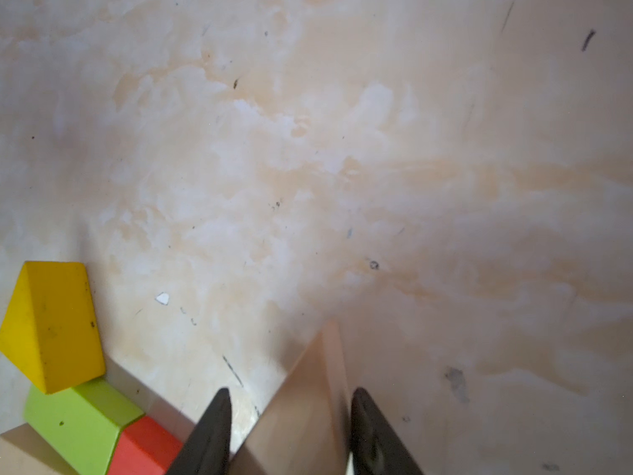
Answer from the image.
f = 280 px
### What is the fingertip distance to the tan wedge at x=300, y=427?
Estimated at 0.013 m.

